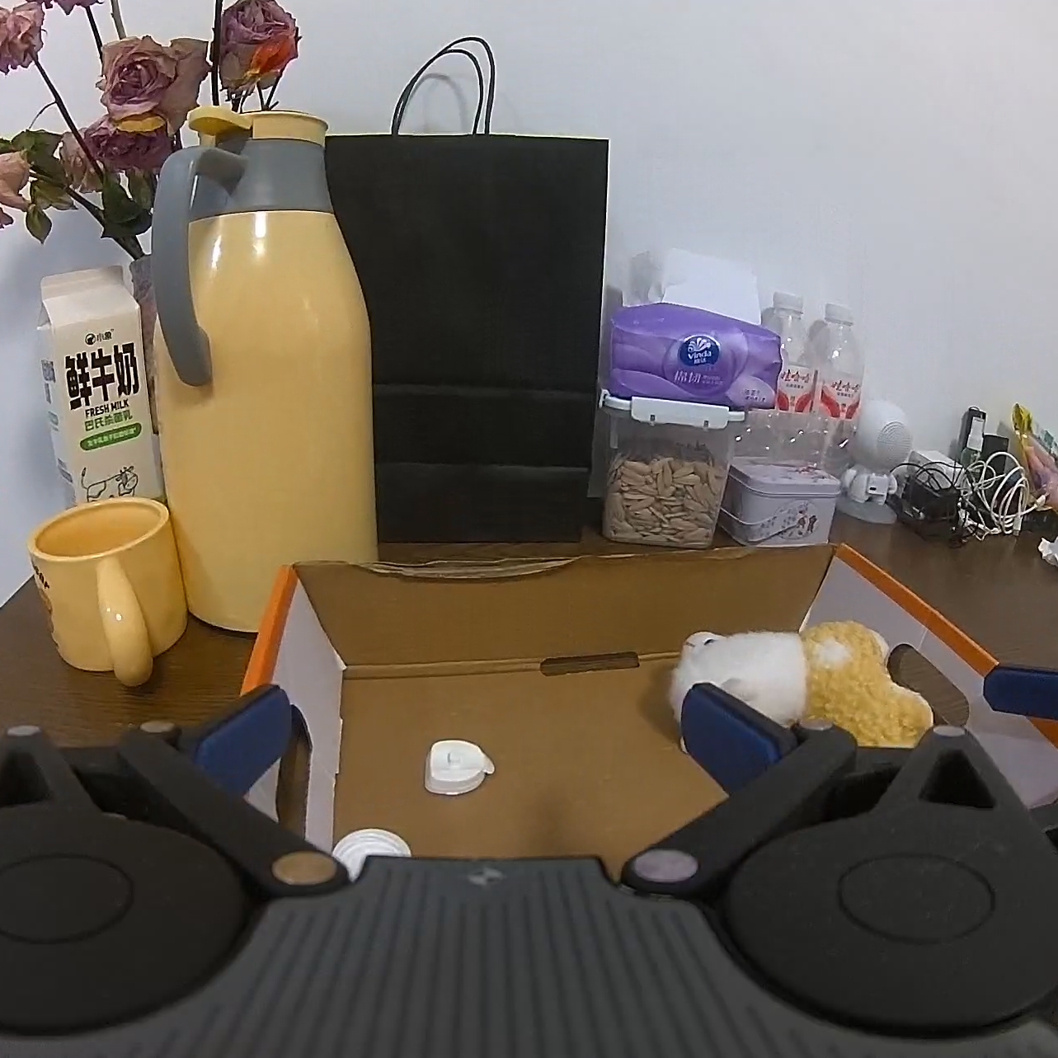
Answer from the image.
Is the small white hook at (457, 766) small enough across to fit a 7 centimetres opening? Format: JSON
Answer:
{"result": true}
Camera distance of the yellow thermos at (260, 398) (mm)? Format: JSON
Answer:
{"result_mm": 308}
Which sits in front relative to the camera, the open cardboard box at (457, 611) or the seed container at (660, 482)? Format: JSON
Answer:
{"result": "open cardboard box"}
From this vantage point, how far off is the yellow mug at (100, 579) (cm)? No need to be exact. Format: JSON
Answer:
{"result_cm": 28}
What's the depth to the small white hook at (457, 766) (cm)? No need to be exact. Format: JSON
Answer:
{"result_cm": 26}
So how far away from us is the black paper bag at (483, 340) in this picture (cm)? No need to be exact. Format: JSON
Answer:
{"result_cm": 45}
